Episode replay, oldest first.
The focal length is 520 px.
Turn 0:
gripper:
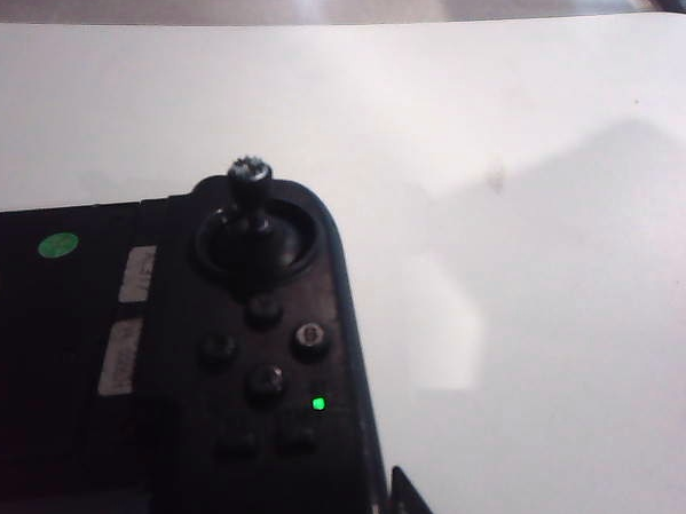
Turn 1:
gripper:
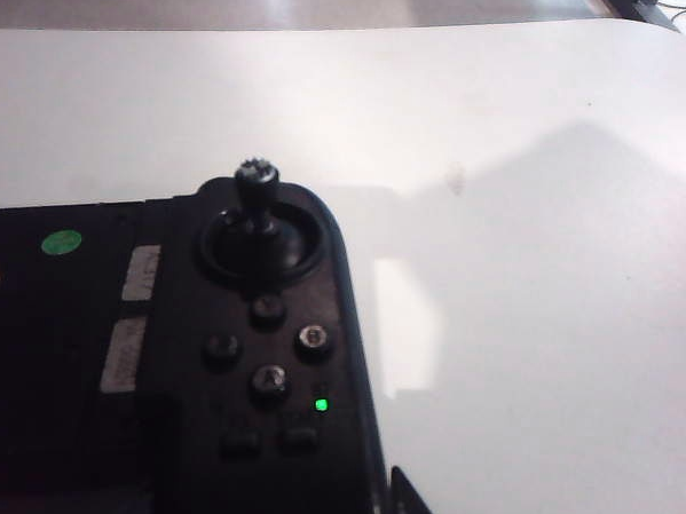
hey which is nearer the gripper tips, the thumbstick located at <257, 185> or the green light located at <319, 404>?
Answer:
the green light
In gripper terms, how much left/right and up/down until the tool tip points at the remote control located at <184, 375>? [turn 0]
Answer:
1.7 centimetres left; 1.6 centimetres up
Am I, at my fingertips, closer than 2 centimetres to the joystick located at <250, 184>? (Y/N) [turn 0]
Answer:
N
